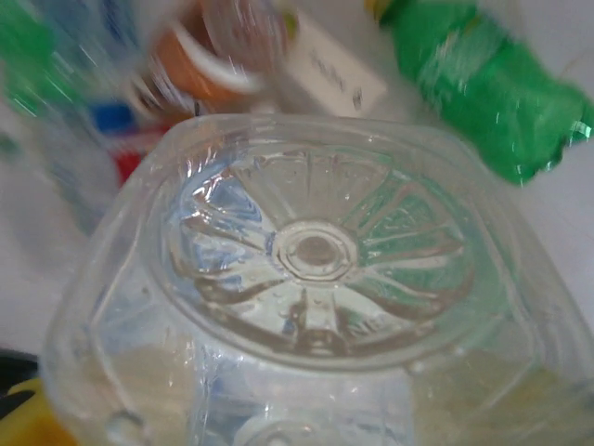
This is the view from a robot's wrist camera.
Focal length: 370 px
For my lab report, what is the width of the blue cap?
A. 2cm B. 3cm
B. 3cm
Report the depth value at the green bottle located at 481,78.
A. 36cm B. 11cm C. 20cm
C. 20cm
